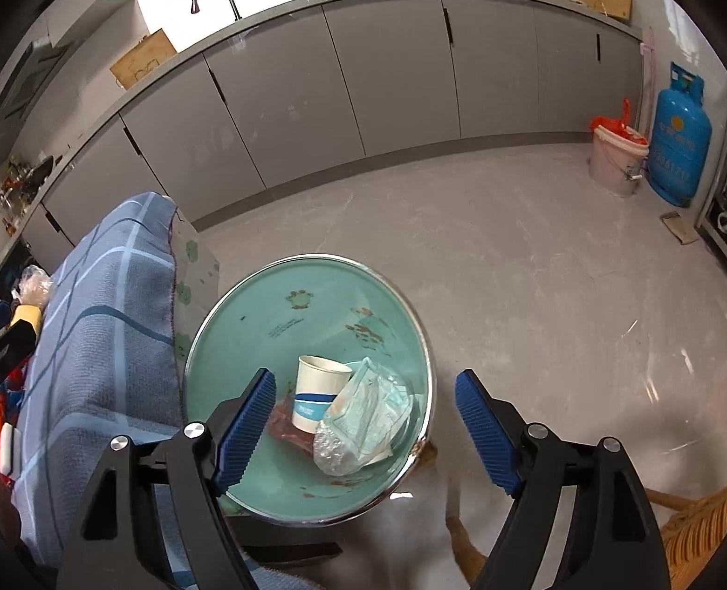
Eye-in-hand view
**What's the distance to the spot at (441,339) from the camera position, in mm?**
634

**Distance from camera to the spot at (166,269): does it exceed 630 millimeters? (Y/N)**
N.

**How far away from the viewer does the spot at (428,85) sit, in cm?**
84.4

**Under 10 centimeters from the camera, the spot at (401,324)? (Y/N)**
N.

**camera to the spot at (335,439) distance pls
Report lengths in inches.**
10.8

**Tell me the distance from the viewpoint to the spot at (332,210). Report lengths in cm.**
102.5

